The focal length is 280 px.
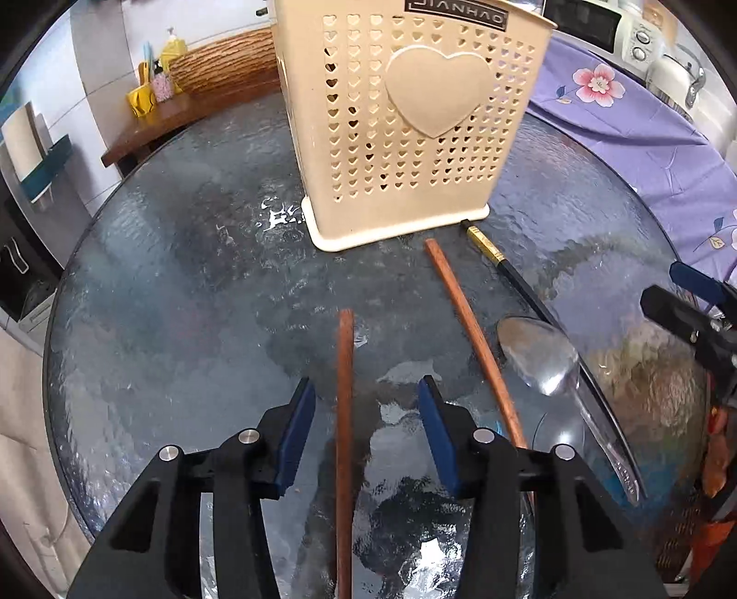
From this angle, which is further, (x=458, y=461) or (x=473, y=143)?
(x=473, y=143)

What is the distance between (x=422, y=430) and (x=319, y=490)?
0.054m

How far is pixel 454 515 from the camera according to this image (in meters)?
0.097

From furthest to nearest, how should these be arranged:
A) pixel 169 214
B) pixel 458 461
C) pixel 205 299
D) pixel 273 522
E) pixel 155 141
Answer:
1. pixel 155 141
2. pixel 169 214
3. pixel 205 299
4. pixel 273 522
5. pixel 458 461

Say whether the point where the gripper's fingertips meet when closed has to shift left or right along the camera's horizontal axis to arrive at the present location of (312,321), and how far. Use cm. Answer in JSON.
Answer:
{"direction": "left", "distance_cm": 2.9}

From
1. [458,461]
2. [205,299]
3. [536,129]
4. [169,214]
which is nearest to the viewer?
[458,461]

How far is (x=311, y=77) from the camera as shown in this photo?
3.07 inches

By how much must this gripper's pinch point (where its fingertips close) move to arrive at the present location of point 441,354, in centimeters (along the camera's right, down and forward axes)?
(3.7, -1.2, 0.8)

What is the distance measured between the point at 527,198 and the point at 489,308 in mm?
139

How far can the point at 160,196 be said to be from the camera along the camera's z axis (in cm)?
22.0

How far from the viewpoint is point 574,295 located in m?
0.159

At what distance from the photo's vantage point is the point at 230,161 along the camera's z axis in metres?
0.242

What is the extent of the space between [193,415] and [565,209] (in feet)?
1.082

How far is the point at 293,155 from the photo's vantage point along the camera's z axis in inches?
9.47

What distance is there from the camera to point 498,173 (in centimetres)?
15.4

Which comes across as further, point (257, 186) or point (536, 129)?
point (536, 129)

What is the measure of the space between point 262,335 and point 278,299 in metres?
0.023

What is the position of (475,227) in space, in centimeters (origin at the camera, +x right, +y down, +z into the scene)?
(7.2, -5.5, 17.5)

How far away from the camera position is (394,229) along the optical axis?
17.2 centimetres

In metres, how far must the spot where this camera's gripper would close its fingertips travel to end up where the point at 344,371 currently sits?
0.012

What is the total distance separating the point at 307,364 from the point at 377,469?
6.0 centimetres

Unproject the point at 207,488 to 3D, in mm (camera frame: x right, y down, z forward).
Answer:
(-50, 55, 64)

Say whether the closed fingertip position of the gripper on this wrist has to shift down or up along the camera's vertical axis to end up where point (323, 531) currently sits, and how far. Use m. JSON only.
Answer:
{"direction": "down", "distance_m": 0.062}

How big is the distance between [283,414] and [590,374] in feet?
0.526

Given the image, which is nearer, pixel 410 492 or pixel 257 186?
pixel 410 492

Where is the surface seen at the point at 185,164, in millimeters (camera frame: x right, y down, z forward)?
(-218, -173, 251)

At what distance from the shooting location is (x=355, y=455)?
113 millimetres
